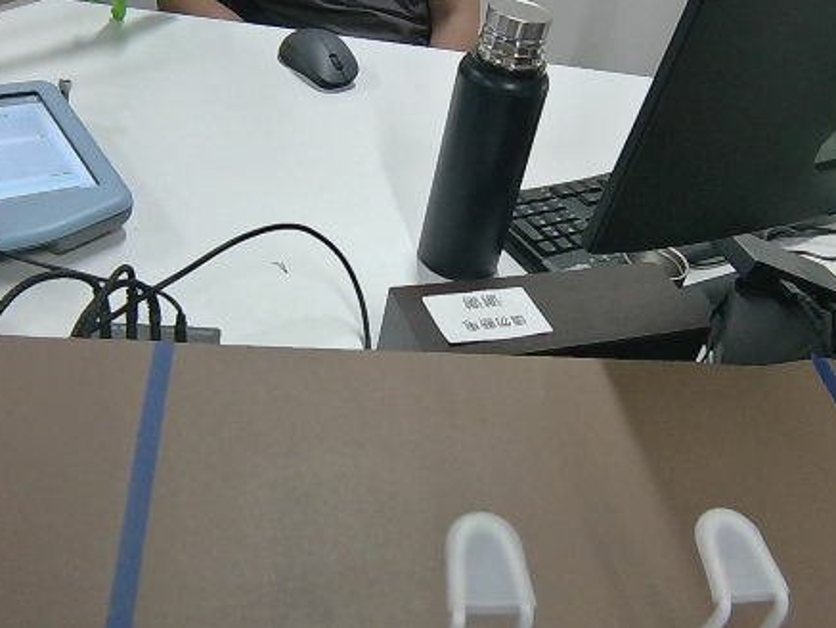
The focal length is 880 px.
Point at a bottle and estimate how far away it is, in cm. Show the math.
Location: (502, 85)
Edges: (443, 128), (529, 149)
Size in pixels = √((529 − 443)² + (149 − 128)²) = 89 px
True size ≈ 6.8 cm
Depth = focal length × true size / size in pixels = 880 × 6.8 / 89 = 67.2 cm
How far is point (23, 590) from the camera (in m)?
0.343
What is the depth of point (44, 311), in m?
0.613
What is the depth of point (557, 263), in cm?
76.5
